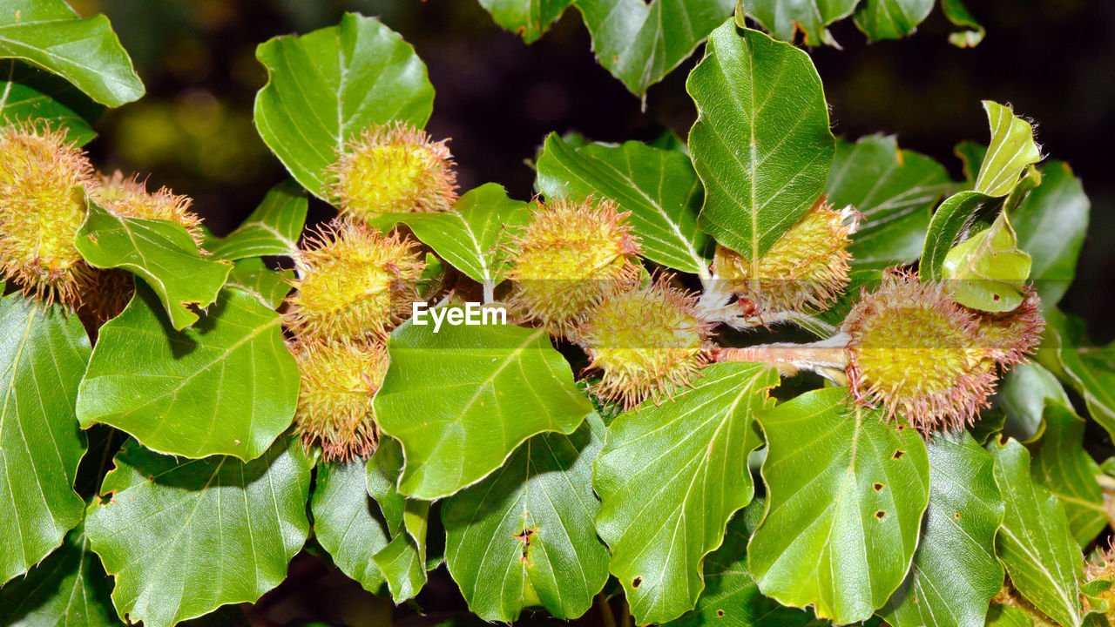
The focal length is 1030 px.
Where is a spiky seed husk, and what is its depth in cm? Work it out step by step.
Position in the image: (918, 353)
Edge pixels: (865, 293), (974, 420)
Apparent span = sqrt((974 - 865)^2 + (420 - 293)^2) = 167 px
Real span ≈ 2.6 cm
Depth = focal length * real span / apparent span = 1030 * 2.6 / 167 = 16.0 cm
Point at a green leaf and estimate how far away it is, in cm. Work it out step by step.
Position in the image: (678, 484)
Edge pixels: (631, 611), (729, 364)
Apparent span = sqrt((729 - 631)^2 + (611 - 364)^2) = 266 px
Real span ≈ 4.3 cm
Depth = focal length * real span / apparent span = 1030 * 4.3 / 266 = 16.7 cm
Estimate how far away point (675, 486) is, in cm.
16.8
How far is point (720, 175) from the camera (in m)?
0.169
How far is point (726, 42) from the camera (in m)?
0.162
